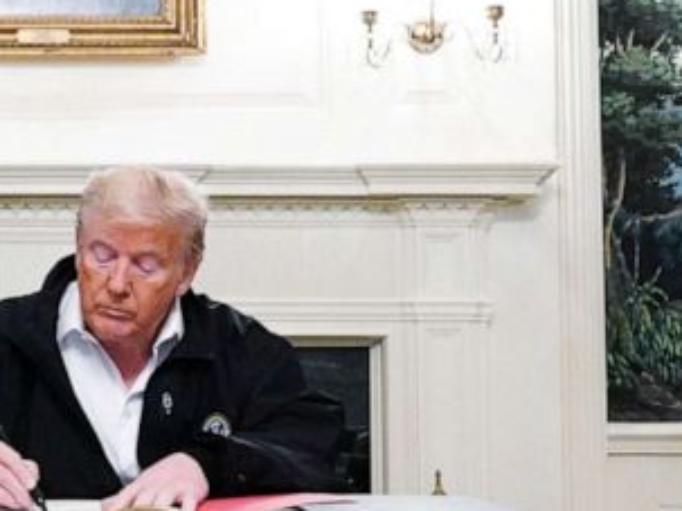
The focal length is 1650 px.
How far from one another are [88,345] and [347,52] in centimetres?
245

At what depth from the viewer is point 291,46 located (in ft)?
16.3

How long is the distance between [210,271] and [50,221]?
1.59ft

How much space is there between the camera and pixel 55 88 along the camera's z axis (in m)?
4.88

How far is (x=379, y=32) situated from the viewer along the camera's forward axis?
4991mm

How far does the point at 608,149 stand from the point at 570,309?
1.78 feet

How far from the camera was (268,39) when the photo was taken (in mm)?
4980

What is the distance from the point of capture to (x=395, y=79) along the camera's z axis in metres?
5.00

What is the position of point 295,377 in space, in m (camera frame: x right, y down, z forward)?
(-0.08, 0.20, 2.78)

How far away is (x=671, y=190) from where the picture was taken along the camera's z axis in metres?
5.22

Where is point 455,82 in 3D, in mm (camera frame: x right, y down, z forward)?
(328, -510, 5015)

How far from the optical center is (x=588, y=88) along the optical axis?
16.7ft

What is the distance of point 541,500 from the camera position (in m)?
4.88

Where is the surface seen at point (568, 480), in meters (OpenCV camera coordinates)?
(0.65, 0.66, 4.97)

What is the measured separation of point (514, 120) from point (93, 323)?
2618 mm

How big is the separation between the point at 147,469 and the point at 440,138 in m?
2.62

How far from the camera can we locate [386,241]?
16.0ft
